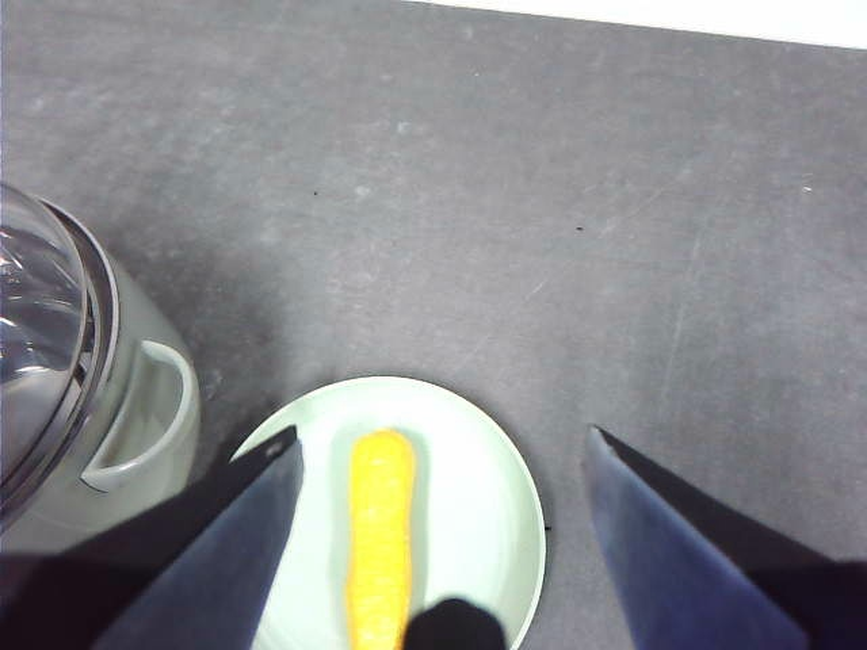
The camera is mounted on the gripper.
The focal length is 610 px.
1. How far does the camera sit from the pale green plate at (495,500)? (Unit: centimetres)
38.0 cm
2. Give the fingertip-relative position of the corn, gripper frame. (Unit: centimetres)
left by 3.4 cm / down by 16.0 cm / forward by 15.8 cm
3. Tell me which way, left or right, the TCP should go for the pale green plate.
right
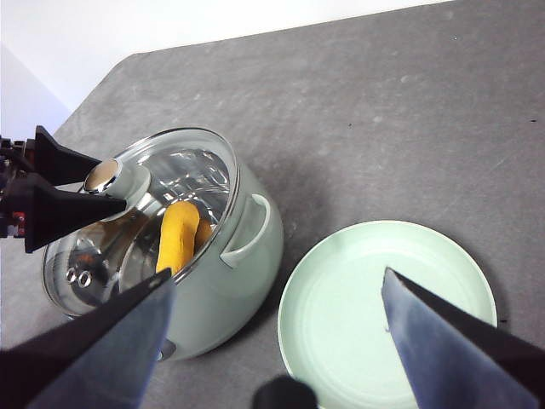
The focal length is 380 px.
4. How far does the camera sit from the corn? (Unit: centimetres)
44.5 cm
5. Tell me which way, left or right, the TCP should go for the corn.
left
